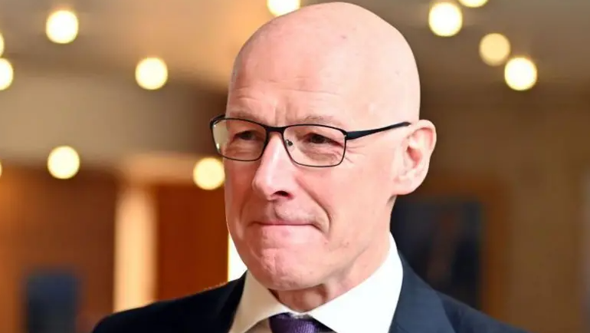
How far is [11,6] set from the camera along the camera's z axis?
3.66m

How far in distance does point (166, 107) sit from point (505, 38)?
0.85m

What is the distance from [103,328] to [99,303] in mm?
1965

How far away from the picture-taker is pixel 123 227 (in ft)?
13.6

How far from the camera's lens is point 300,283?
173 centimetres

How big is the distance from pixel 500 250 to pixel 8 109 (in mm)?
1277

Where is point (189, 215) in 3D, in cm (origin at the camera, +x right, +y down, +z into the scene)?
(-26, 12, 417)

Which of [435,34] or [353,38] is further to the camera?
[435,34]

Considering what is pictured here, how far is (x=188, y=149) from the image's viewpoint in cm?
418

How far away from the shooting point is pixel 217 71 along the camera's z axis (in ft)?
13.3

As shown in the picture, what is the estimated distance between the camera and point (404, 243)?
4.34m

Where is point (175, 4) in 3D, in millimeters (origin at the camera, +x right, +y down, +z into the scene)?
(-268, -362, 3766)

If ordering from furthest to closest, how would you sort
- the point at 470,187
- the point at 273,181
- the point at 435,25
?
the point at 470,187 → the point at 435,25 → the point at 273,181

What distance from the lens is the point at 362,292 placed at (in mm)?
1881

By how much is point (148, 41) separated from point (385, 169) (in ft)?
7.43

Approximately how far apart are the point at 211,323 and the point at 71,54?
2096mm

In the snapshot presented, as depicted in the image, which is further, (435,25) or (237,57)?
(435,25)

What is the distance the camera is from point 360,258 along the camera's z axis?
1872 millimetres

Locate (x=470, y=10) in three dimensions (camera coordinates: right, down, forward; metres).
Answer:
(0.41, -0.37, 3.95)

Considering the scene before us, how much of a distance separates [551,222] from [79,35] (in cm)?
124

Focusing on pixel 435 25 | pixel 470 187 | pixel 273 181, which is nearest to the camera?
pixel 273 181

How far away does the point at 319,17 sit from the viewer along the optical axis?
180 cm
